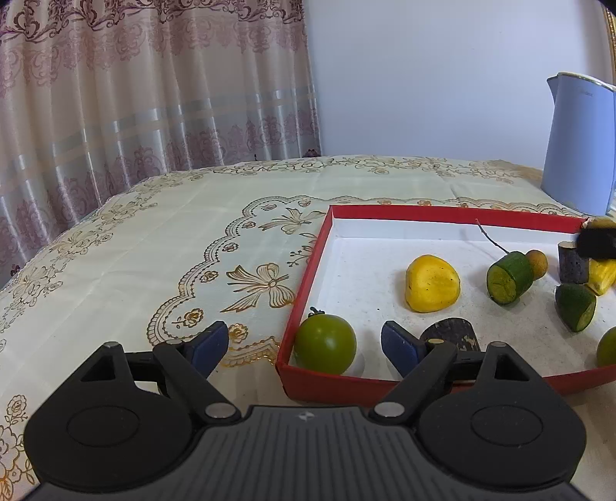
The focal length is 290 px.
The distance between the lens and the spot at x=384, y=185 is 41 cm.
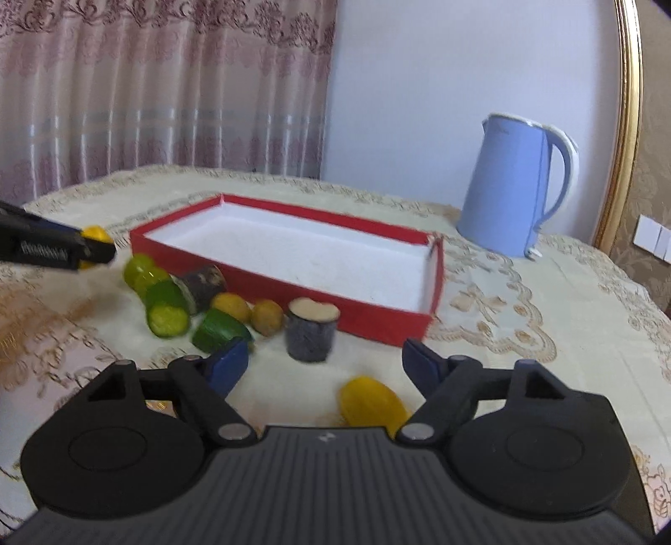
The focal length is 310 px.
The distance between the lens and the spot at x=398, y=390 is 19 cm.
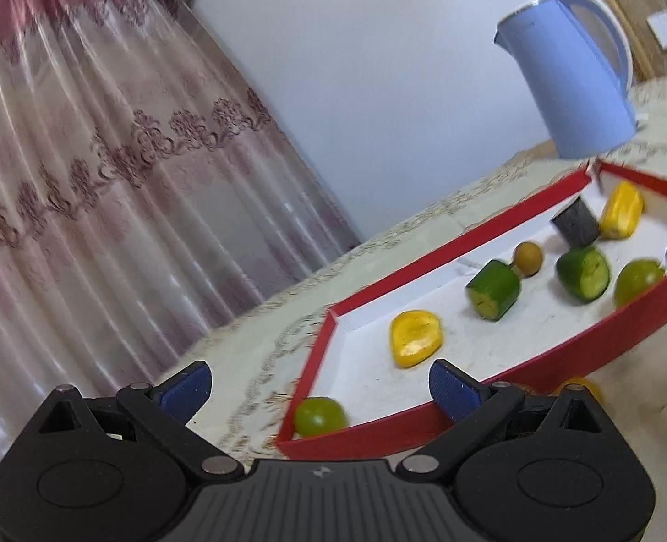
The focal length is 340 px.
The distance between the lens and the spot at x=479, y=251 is 30 cm.
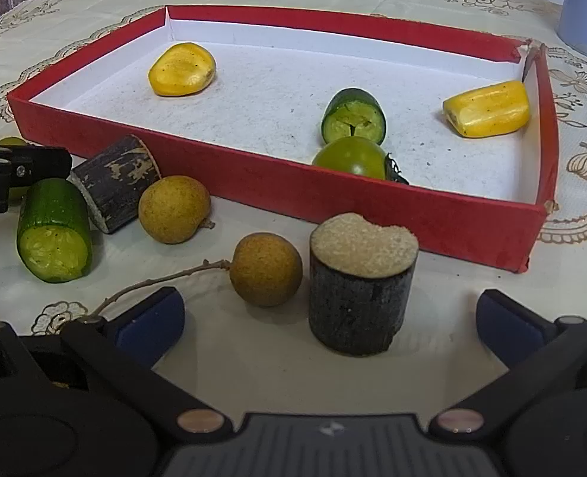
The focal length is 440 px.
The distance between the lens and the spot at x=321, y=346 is 15 cm.
